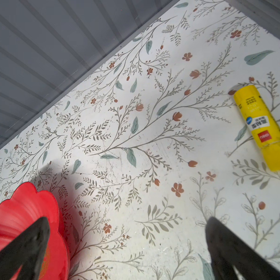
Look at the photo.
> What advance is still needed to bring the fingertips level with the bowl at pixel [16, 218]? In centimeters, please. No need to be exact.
Something like 17 centimeters.
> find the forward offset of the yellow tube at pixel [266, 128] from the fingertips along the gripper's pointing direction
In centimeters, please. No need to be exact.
About 9 centimeters, forward only.
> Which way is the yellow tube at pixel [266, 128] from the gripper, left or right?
Should be right.
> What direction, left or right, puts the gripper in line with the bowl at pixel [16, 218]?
left
